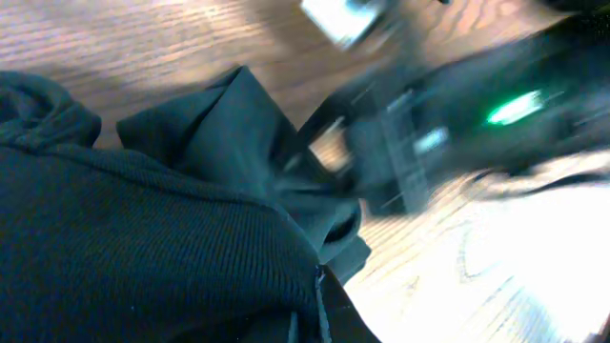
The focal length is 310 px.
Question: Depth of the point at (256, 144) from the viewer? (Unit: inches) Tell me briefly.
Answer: It's roughly 9.6 inches from the lens.

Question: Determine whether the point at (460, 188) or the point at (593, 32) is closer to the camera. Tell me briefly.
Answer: That's the point at (593, 32).

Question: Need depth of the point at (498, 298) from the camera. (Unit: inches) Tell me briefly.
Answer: Roughly 12.4 inches from the viewpoint.

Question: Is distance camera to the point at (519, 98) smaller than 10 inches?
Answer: yes

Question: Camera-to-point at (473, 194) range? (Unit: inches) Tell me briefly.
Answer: 13.0 inches from the camera.

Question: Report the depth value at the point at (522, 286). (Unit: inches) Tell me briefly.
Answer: Its depth is about 13.0 inches.

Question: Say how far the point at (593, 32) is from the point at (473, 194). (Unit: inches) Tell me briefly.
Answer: Around 9.8 inches.

